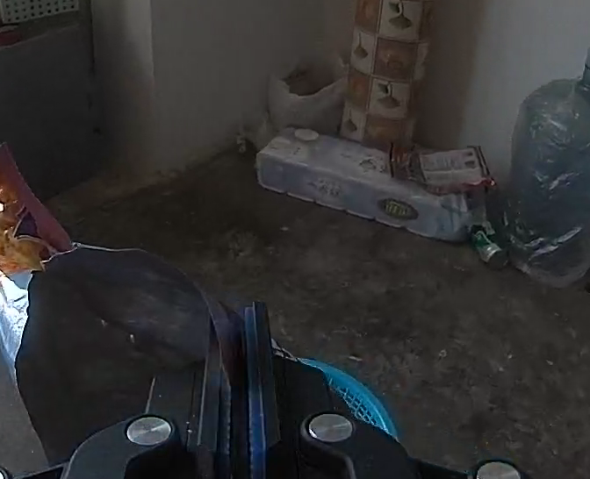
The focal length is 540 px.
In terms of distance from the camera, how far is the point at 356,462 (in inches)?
2.91

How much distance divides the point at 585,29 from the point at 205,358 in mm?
1249

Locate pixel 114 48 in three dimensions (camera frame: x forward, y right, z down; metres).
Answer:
(1.201, -0.432, -0.461)

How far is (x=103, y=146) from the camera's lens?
1341 millimetres

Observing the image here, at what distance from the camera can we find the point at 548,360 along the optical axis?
37.08 inches

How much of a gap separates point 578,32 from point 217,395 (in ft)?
4.127

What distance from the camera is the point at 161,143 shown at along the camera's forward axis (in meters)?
1.276

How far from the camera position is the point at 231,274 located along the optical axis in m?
1.070

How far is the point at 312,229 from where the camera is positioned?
120.4 cm

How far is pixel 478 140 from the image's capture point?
1.344 metres

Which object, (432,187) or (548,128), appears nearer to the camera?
(548,128)

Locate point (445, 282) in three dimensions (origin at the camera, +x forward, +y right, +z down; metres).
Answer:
(1.094, 0.313, 0.091)

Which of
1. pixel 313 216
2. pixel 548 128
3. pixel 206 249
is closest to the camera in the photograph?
pixel 548 128

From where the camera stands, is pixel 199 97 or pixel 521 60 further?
pixel 199 97

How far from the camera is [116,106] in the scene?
1.299 m

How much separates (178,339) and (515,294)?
3.579 ft

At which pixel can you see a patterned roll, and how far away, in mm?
(398, 1), 1092 mm

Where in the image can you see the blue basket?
[353,399]

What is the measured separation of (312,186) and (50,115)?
24.48 inches
